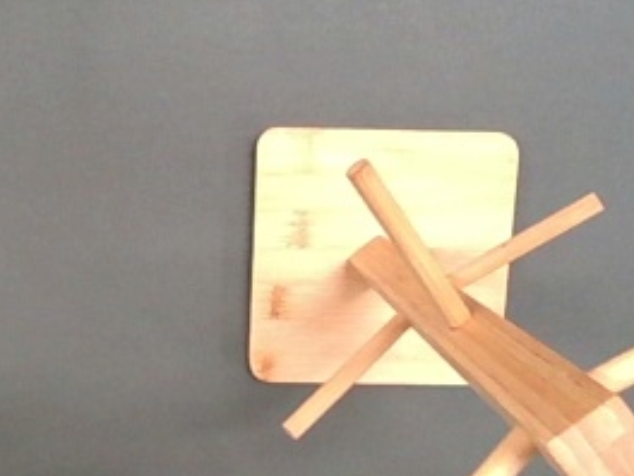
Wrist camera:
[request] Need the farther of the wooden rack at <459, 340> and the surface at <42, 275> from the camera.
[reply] The surface at <42, 275>.
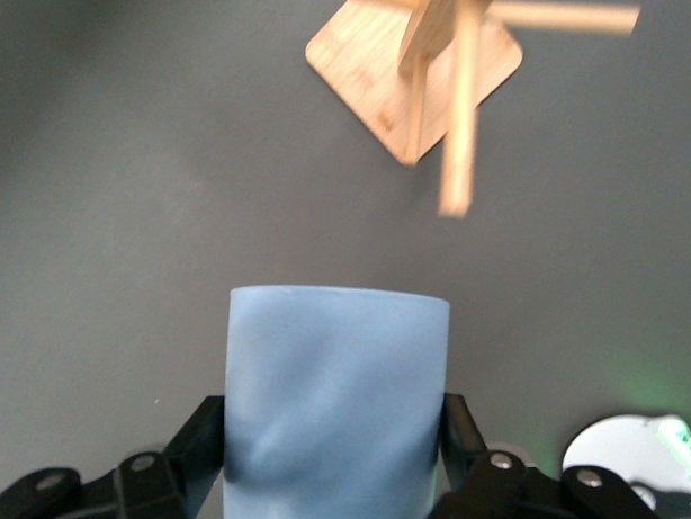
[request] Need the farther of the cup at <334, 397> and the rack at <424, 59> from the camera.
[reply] The rack.
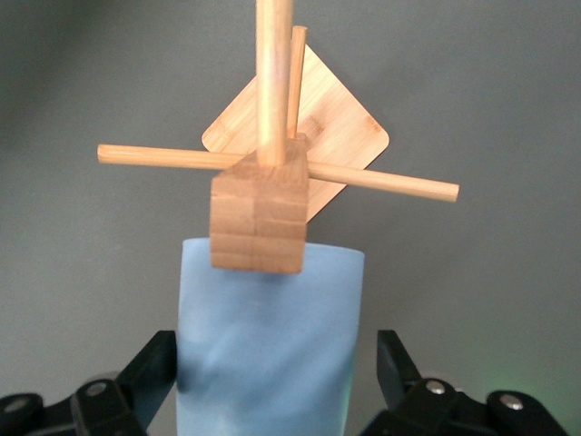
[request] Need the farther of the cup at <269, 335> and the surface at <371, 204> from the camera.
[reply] The surface at <371, 204>.
